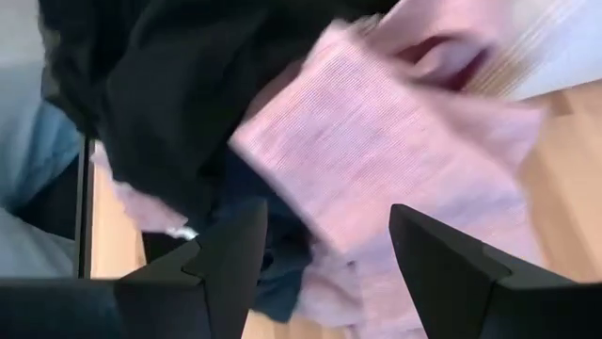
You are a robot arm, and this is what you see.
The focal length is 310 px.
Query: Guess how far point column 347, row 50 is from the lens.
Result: The depth at point column 347, row 50 is 15.5 centimeters.
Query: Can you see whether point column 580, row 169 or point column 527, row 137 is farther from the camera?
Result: Of the two, point column 580, row 169 and point column 527, row 137, the farther is point column 580, row 169.
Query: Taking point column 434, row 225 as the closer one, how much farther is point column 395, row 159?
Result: The offset in depth of point column 395, row 159 relative to point column 434, row 225 is 7.8 centimeters.
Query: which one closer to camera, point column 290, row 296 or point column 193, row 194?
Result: Between point column 290, row 296 and point column 193, row 194, the one closer to the camera is point column 193, row 194.
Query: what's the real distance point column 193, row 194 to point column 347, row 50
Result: Taking depth into account, point column 193, row 194 and point column 347, row 50 are 12.9 centimeters apart.
